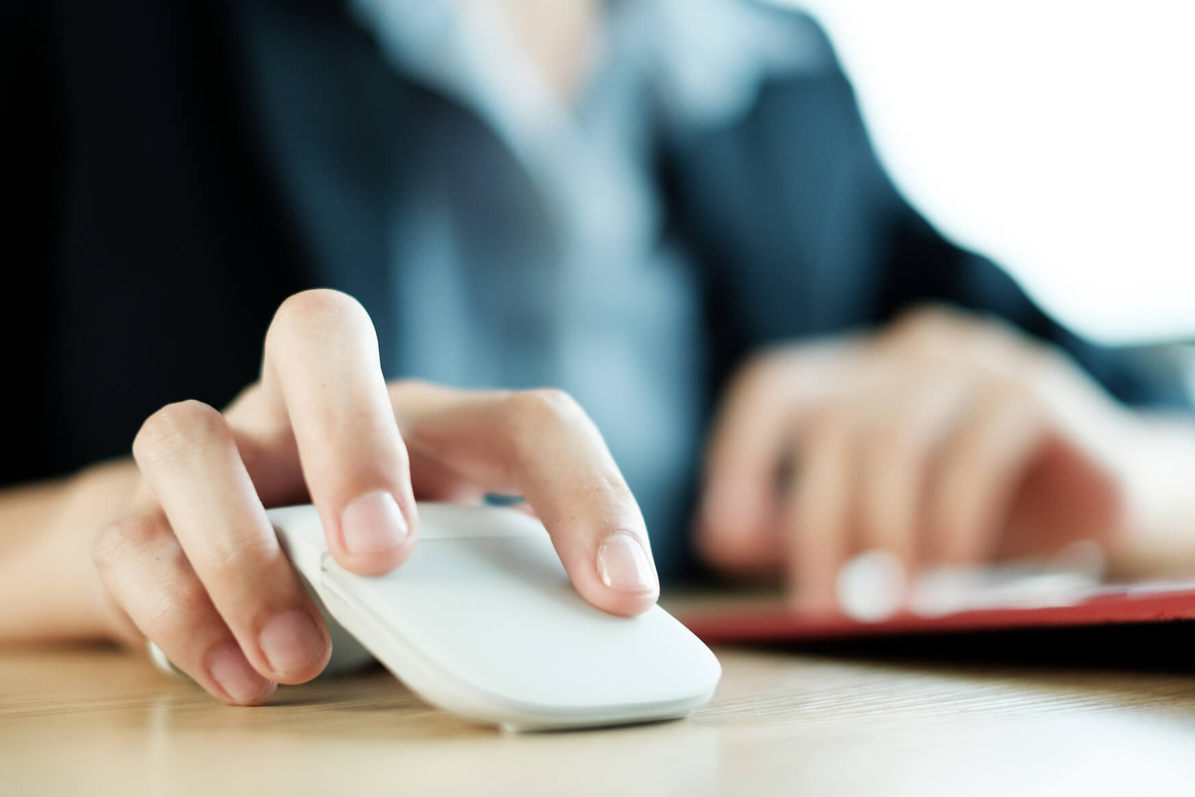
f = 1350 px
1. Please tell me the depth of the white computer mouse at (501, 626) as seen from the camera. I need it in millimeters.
230 mm
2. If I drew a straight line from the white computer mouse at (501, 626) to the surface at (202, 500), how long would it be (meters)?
0.07 m
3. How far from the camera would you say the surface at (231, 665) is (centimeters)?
26 cm
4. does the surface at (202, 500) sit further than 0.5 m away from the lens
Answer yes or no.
No
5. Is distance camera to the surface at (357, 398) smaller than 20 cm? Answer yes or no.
No
